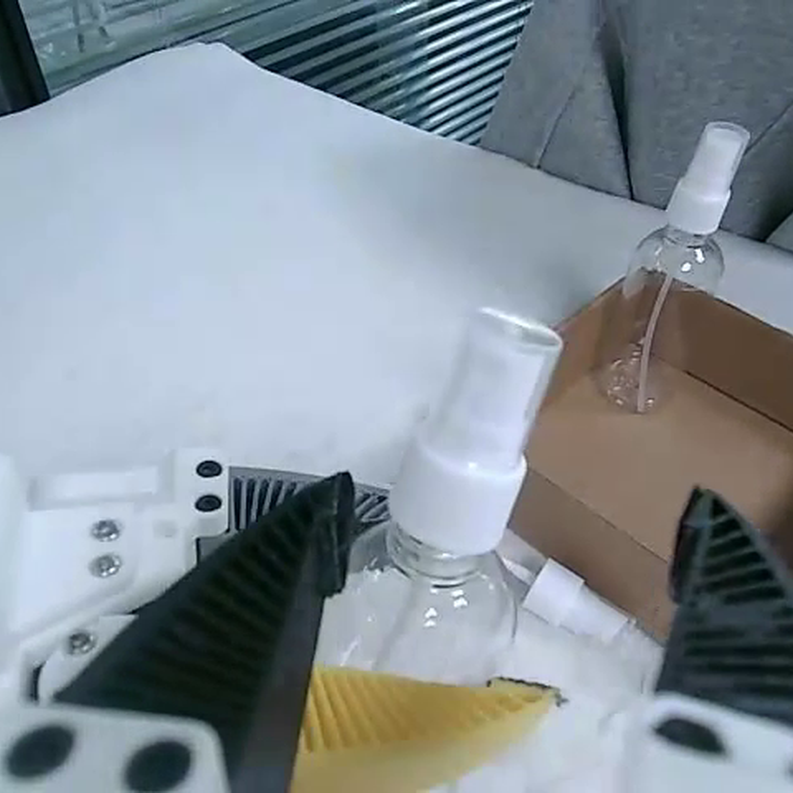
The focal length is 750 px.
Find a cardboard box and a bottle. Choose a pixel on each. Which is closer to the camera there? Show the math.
Cardboard box: at (765, 420), depth ≈ 40.1 cm
Bottle: at (681, 256), depth ≈ 35.3 cm
Comparison: 35.3 < 40.1
Answer: bottle
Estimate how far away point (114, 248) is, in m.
0.520
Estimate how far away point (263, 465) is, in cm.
38.4
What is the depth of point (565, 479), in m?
0.373
